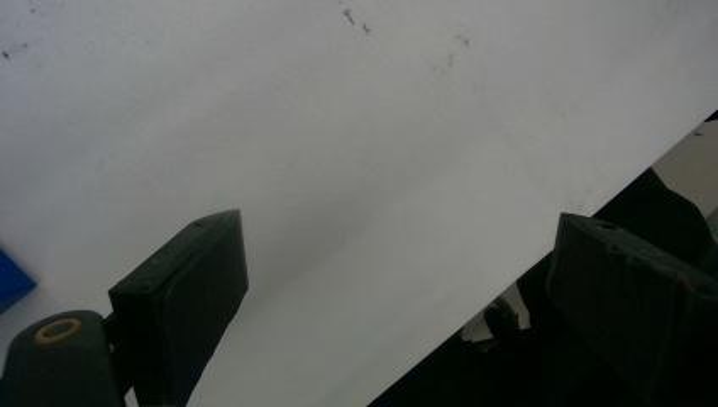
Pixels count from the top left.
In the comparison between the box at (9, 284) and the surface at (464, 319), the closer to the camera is the box at (9, 284).
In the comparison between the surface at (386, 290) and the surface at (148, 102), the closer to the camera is the surface at (148, 102).
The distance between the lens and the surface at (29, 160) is 15.2 centimeters.
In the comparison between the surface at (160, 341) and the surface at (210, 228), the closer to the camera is the surface at (160, 341).
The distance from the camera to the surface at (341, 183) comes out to 17.9 centimeters.
